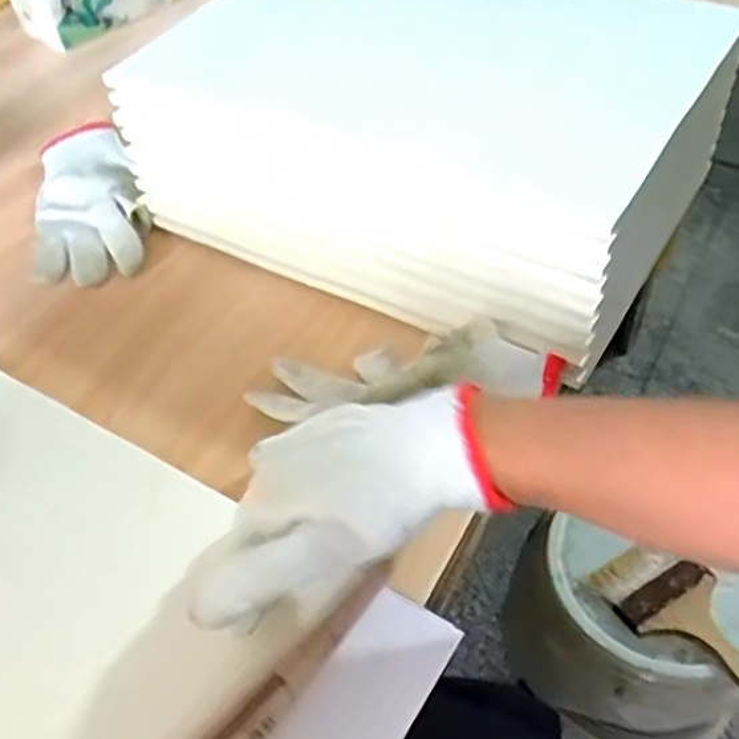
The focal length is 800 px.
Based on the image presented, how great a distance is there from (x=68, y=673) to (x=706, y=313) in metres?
1.46

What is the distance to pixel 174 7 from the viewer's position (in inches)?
34.85

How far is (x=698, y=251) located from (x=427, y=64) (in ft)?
4.28

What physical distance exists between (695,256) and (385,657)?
5.317ft

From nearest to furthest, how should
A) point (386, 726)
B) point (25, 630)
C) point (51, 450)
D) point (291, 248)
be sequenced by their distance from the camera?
point (386, 726)
point (25, 630)
point (51, 450)
point (291, 248)

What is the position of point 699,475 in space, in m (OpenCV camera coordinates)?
(0.134, 0.043, 0.320)

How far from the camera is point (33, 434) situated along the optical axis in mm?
526

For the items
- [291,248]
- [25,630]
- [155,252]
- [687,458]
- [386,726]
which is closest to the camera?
[687,458]

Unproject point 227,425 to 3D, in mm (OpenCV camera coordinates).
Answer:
(-91, 36, 518)

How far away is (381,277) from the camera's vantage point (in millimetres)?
544

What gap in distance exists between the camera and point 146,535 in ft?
1.57

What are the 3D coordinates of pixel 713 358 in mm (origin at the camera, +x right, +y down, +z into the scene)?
(699, -21, 1606)

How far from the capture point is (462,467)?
32.9 cm

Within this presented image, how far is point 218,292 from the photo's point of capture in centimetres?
61.4

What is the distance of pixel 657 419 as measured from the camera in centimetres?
33.3

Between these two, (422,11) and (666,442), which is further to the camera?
(422,11)

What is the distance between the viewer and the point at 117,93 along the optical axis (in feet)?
1.91

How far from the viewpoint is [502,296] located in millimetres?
491

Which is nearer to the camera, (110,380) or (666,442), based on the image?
(666,442)

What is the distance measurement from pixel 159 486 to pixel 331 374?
12.9cm

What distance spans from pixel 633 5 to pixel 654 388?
3.603 feet

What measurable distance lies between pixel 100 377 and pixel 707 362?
136.6 cm

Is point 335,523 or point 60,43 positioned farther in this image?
point 60,43
